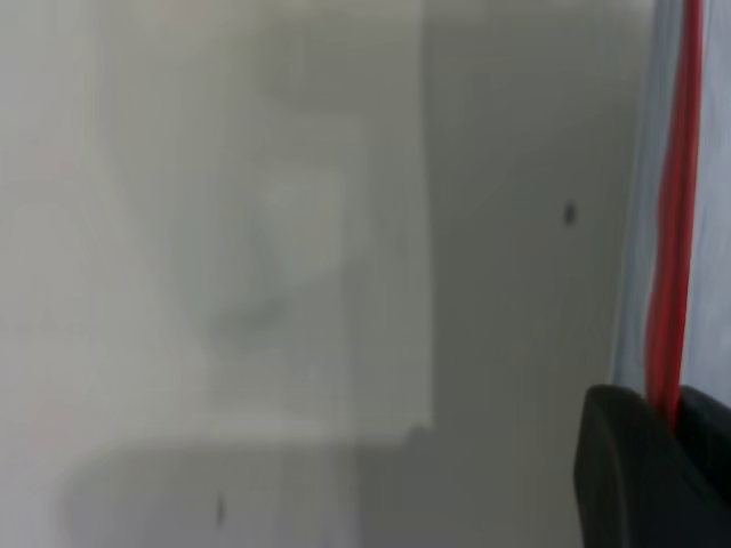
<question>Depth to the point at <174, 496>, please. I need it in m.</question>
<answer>0.18 m</answer>
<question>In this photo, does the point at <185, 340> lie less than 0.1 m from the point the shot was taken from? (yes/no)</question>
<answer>no</answer>
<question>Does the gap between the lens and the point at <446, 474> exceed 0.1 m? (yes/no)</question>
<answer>yes</answer>
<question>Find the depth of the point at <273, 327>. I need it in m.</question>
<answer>0.20 m</answer>
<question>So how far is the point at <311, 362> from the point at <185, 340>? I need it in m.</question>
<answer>0.04 m</answer>
